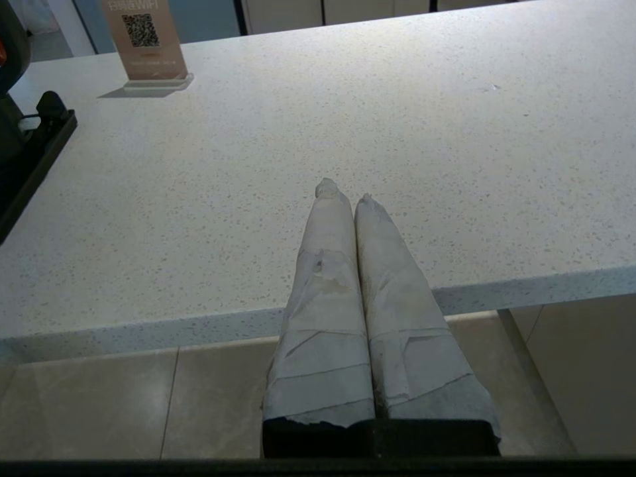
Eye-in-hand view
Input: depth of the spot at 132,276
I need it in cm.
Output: The camera is 35.7cm from the spot at 132,276.
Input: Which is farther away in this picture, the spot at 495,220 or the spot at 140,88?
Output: It would be the spot at 140,88.
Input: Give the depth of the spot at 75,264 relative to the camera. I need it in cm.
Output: 37.5cm.
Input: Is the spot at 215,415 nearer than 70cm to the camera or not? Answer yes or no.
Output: No
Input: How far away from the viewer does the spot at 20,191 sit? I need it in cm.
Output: It's 43.8cm away.
